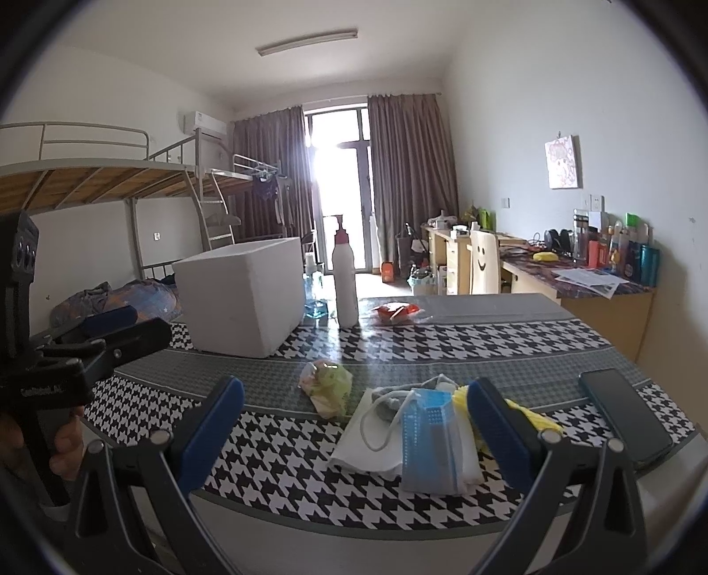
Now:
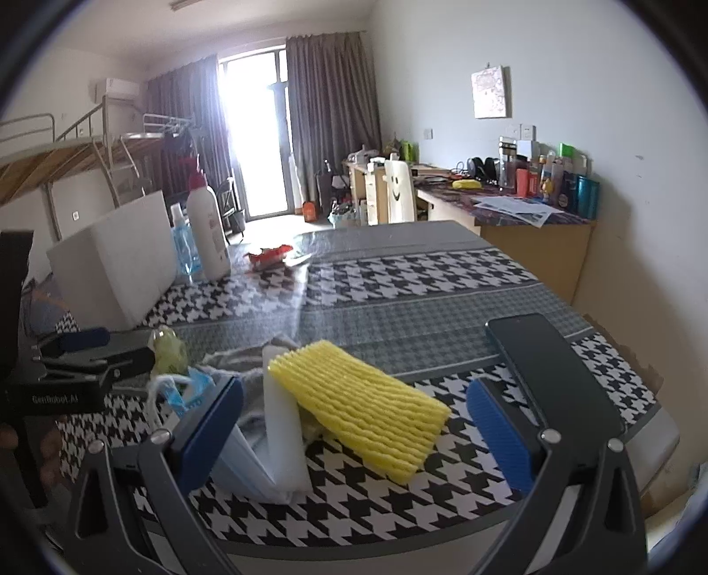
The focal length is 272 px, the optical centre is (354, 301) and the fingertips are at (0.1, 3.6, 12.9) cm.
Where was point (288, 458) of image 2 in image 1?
[470, 457]
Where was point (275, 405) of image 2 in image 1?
[462, 423]
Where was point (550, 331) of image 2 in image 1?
[622, 380]
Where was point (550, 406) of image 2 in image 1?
[624, 429]
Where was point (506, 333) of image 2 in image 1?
[592, 382]
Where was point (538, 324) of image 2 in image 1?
[614, 376]
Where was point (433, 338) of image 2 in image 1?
[543, 386]
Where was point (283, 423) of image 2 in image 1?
[467, 435]
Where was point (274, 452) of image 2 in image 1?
[464, 453]
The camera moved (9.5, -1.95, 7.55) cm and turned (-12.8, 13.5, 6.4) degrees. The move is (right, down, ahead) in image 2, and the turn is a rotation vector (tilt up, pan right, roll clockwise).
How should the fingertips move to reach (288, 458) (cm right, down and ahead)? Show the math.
In image 1: (470, 457)
Lens distortion: too large to triangulate
Estimated depth ~ 13.7 cm
Right of the camera ~ -3.9 cm
Down from the camera ~ 9.2 cm
Offset = (right, down, depth) - fingertips = (-3.9, 9.2, 13.7) - (0.1, 3.6, 12.9) = (-4.0, 5.6, 0.8) cm
Between the fingers? no
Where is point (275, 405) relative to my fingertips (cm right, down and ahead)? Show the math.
In image 1: (462, 423)
Lens distortion: too large to triangulate
Estimated depth ~ 15.9 cm
Right of the camera ~ -5.0 cm
Down from the camera ~ 6.6 cm
Offset = (right, down, depth) - fingertips = (-5.0, 6.6, 15.9) - (0.1, 3.6, 12.9) = (-5.1, 3.0, 3.0) cm
Between the fingers? no
